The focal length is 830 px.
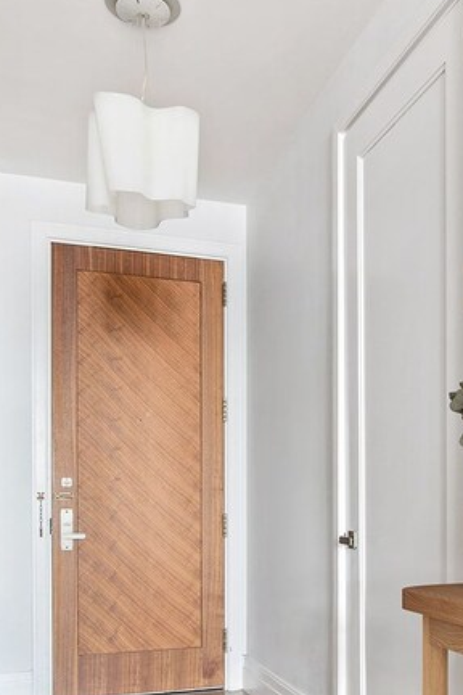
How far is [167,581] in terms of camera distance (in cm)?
417

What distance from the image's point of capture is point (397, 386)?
2598mm

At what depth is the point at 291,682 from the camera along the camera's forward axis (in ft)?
11.2

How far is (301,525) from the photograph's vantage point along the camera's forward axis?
3447mm

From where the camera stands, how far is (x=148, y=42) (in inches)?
126

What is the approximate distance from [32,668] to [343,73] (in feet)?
9.77

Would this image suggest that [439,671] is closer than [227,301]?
Yes

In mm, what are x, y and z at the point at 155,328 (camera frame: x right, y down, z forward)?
(-379, -72, 4387)

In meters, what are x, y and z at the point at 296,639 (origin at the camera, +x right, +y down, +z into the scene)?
(0.28, 1.26, 3.42)

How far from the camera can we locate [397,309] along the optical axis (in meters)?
2.64

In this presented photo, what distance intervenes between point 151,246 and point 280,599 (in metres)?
1.92

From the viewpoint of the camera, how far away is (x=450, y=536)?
216cm

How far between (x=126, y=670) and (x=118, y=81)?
2.67 m

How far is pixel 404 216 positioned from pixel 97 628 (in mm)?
2583

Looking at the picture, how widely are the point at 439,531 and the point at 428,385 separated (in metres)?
0.43

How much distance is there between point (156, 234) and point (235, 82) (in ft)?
3.92

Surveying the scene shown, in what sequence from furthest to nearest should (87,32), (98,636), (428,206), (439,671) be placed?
1. (98,636)
2. (87,32)
3. (428,206)
4. (439,671)

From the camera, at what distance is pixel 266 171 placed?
4199 mm

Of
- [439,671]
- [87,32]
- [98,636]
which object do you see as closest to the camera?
[439,671]

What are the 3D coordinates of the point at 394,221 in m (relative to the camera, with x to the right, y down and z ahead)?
(0.53, -0.39, 2.71)

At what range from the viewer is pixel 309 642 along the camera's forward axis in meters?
3.25

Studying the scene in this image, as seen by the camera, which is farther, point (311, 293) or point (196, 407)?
point (196, 407)

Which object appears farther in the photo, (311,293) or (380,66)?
(311,293)
